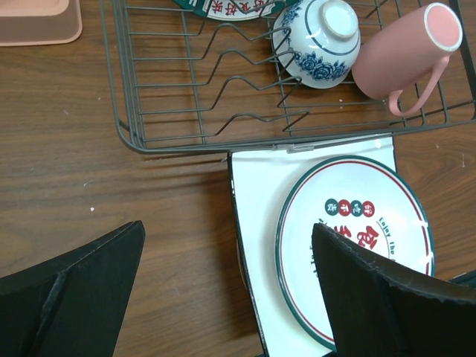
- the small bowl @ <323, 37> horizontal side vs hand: Right
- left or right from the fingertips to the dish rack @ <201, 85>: Left
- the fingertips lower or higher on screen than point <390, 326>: Higher
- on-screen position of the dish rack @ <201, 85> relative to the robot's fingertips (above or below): Above
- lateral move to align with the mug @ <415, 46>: 7.9in right
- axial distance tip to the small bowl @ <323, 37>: 10.3in
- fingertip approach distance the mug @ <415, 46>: 9.5in
